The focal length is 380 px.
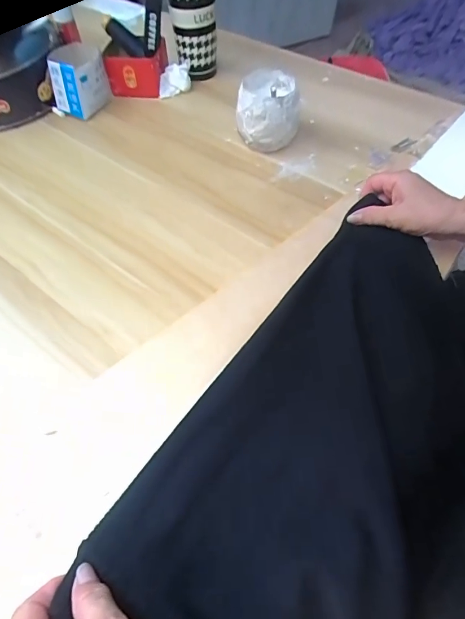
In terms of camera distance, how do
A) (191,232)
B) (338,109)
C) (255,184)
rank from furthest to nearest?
(338,109) > (255,184) > (191,232)

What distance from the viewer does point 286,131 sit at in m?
0.537

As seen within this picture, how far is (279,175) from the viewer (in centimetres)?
53.8

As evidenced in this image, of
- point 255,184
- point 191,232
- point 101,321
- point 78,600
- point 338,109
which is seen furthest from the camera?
point 338,109

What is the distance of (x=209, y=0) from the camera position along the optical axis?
601 mm

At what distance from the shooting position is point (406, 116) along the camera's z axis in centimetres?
63.7

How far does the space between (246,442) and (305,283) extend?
0.175 metres

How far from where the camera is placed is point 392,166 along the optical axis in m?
0.545

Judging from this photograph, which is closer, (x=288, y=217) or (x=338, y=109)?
(x=288, y=217)

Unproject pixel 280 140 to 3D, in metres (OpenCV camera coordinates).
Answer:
(0.068, -0.241, 0.542)

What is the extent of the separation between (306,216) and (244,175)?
126mm

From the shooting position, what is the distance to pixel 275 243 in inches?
17.89

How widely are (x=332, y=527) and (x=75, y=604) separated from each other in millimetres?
178

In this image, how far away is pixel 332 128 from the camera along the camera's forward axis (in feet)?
2.008

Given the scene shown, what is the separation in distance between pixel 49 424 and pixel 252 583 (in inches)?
8.31

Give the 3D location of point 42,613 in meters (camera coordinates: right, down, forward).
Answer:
(-0.108, 0.173, 0.216)

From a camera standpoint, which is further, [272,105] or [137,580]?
[272,105]

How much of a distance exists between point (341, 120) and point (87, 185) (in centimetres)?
42.3

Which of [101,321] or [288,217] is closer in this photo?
[101,321]

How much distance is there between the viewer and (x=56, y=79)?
60.1cm

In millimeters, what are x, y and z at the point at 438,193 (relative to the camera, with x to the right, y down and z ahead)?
(212, -119, 390)

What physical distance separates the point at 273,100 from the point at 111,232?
0.878 feet

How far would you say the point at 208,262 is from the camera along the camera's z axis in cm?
44.8
